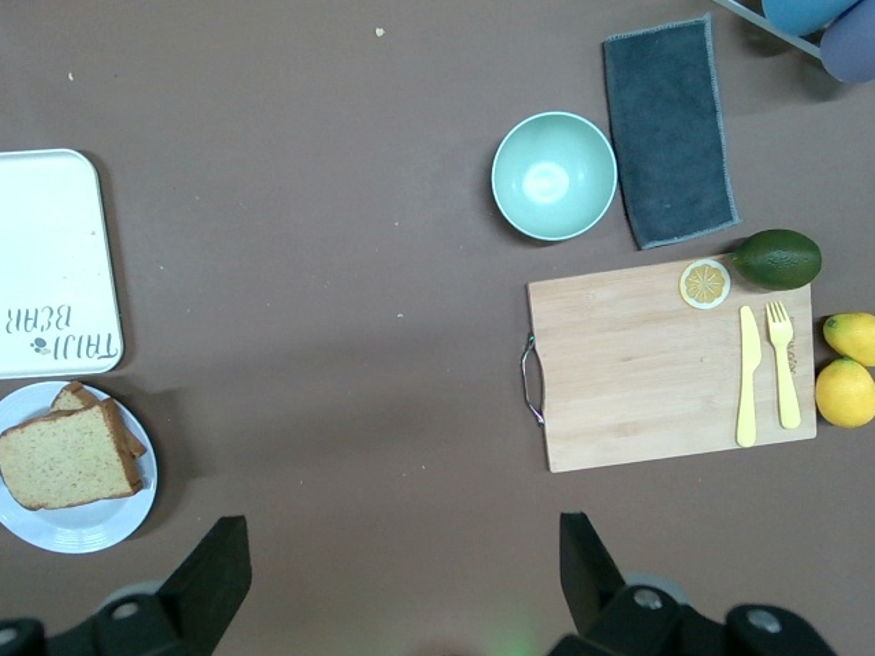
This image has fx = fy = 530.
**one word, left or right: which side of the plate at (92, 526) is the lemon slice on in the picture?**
Right

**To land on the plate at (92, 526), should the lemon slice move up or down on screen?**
Down

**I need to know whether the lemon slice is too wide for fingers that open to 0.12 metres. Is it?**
No

